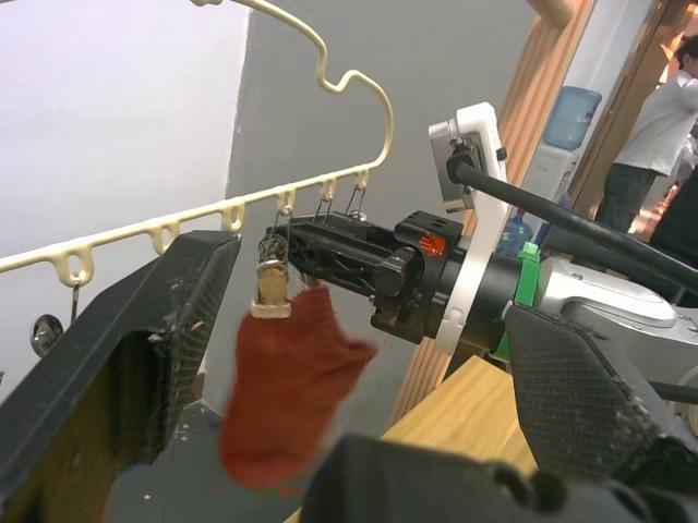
Need depth of the spot at [538, 401] from the camera.
[1] 5.6 cm [2] 8.8 cm
2
For this image, determine the depth of the spot at [419, 238].
[1] 20.1 cm [2] 168.3 cm [3] 82.9 cm [4] 40.8 cm
1
What's the difference between how far the spot at [481, 291] is and how far the spot at [95, 353] is from the camera?
[1] 28.2 cm [2] 59.8 cm [3] 13.3 cm [4] 6.3 cm
3
Roughly how far is the spot at [95, 353] from the spot at [481, 291] in the actual scene?
[1] 16.4 cm [2] 10.2 cm
1
camera to the spot at [167, 298] distance pls
[1] 26.5 cm [2] 13.5 cm [3] 3.5 cm [4] 6.9 cm
4
How far away does the spot at [180, 317] sit from the point where this was shot?
[1] 4.6 cm [2] 6.6 cm [3] 9.5 cm
2
Compute the norm of the vector from the spot at [167, 298] to the spot at [180, 317].
0.5 cm
